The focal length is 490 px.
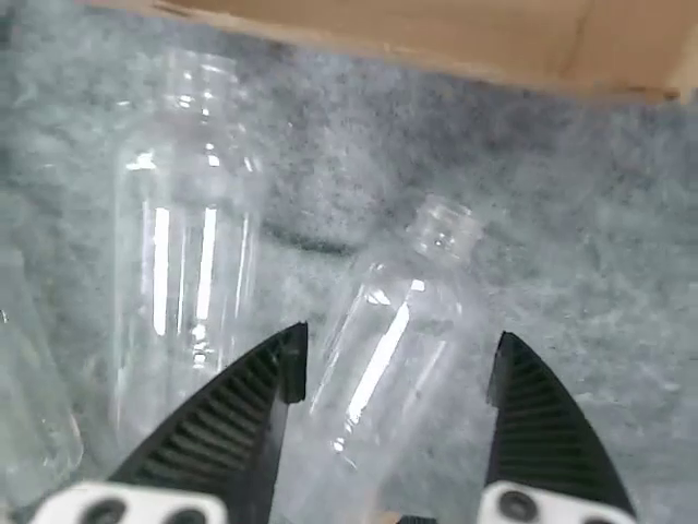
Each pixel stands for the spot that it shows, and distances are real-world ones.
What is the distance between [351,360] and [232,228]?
2.50 inches

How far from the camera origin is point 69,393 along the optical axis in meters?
0.191

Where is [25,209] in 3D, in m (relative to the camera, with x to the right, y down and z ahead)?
(-0.114, -0.018, 0.168)

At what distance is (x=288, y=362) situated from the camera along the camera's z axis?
0.390 ft

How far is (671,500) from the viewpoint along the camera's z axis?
196mm

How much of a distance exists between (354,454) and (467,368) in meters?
0.058

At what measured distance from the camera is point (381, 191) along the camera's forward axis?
0.159m

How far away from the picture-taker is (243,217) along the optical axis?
16.4cm

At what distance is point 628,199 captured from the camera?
15.6 centimetres

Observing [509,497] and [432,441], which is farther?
[432,441]

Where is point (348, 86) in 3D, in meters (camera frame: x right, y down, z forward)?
(-0.003, -0.053, 0.149)

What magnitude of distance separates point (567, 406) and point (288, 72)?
117 mm

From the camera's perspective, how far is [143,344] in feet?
0.599

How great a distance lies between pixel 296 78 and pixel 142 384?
12.7 centimetres

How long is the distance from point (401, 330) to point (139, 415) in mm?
109

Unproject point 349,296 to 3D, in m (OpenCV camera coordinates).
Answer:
(-0.003, 0.012, 0.171)

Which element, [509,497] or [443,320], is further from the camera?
[443,320]

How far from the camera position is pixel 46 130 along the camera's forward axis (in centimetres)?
15.9

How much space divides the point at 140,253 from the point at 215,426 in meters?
0.096

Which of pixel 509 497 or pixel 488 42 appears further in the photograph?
pixel 488 42

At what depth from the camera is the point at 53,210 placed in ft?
0.550
